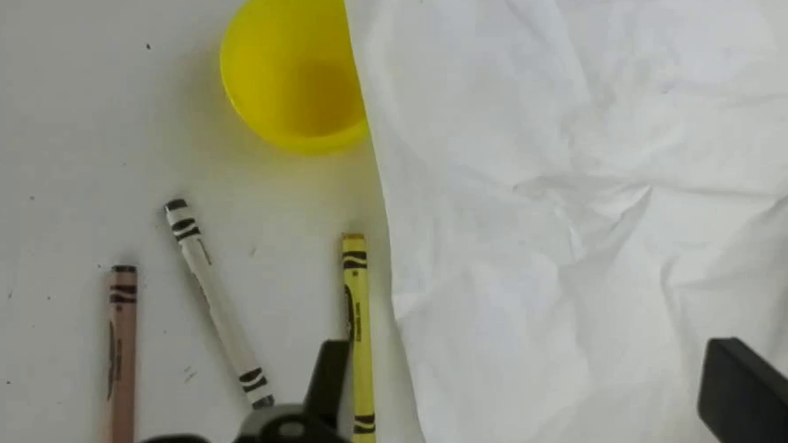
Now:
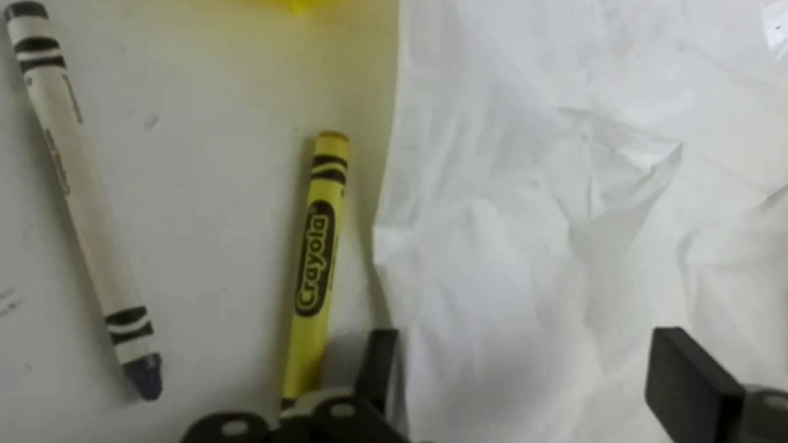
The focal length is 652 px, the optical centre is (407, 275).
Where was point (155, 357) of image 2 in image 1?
[270, 397]
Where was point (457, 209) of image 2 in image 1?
[460, 270]
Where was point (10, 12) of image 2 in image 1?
[166, 208]
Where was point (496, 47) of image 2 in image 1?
[486, 138]
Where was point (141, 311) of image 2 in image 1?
[258, 370]
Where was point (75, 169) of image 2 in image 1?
[208, 294]
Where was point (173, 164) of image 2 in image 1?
[264, 277]
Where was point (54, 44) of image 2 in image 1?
[191, 221]
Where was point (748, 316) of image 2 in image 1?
[734, 321]
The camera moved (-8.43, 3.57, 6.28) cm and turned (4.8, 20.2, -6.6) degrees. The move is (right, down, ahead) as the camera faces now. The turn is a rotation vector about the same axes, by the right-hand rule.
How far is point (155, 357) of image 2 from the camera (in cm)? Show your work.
Same point in image 1: (270, 397)
Lens distortion: small
With the camera's turn undone = (270, 397) rotated by (-4.8, -20.2, 6.6) degrees = (-28, 445)
Shift in x = -28 - 155 = -183 px
Pixels from centre = -28 - 407 = -435 px
Depth = (focal length · move right - pixels from centre · move ahead) / shift = (652 · (-8.43) - (-435) · 6.28) / (-183) = (-5496.36 - (-2731.8)) / (-183) = -2764.56 / (-183) = 15.1 cm
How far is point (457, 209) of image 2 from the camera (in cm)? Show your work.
Same point in image 1: (460, 270)
Lens distortion: small
With the camera's turn undone = (460, 270) rotated by (-4.8, -20.2, 6.6) degrees = (223, 319)
Shift in x = 223 - 457 = -234 px
Pixels from centre = 223 - 407 = -184 px
Depth = (focal length · move right - pixels from centre · move ahead) / shift = (652 · (-8.43) - (-184) · 6.28) / (-234) = (-5496.36 - (-1155.52)) / (-234) = -4340.84 / (-234) = 18.6 cm
